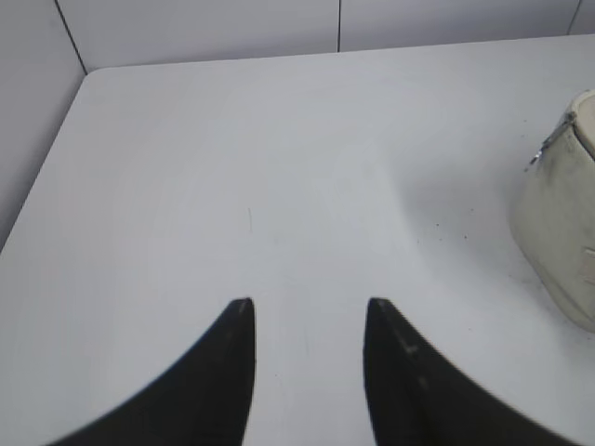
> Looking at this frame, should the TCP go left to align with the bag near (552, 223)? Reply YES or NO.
NO
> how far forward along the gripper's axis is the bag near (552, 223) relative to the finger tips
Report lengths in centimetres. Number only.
24.3
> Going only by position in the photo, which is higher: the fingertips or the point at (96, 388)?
the fingertips
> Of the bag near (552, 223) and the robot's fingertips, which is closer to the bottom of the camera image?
the robot's fingertips
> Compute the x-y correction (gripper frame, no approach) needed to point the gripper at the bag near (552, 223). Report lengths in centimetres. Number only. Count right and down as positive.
(20.0, 6.8)
